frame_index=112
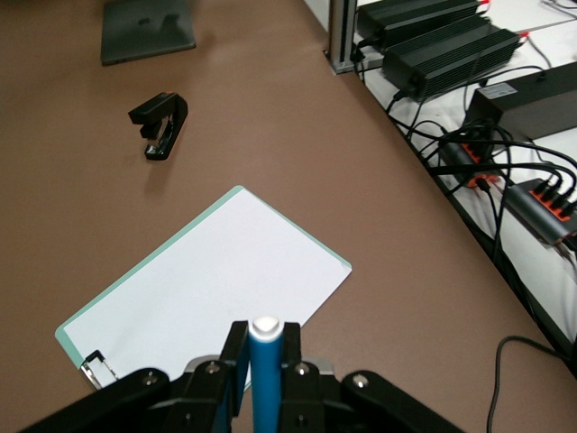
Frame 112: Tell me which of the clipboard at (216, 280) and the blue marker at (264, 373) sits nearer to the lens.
blue marker
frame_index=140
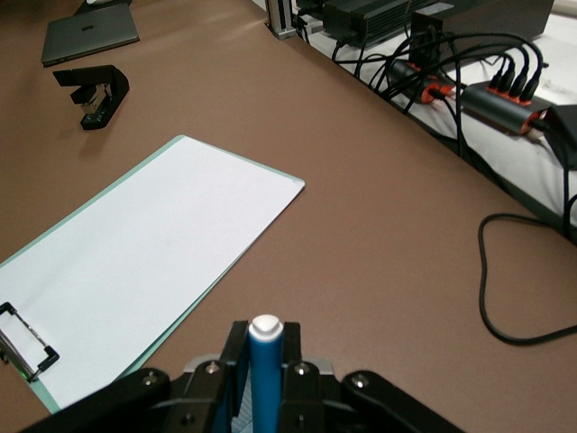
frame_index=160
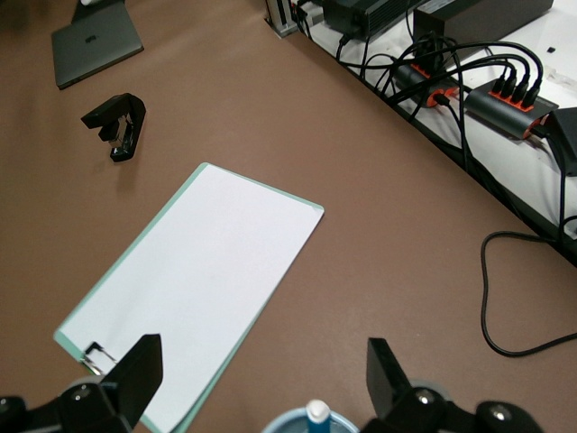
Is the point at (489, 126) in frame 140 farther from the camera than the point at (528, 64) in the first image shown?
No
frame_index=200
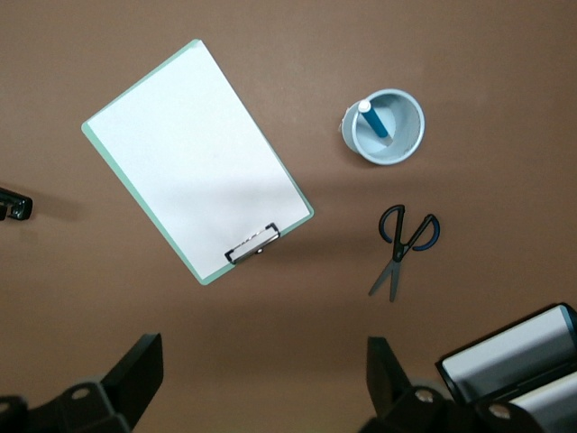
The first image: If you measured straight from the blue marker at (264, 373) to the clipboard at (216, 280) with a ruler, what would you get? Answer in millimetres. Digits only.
319
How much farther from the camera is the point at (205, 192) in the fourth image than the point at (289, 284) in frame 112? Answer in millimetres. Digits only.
98
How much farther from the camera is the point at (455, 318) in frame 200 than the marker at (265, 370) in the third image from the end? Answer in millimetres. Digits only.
448
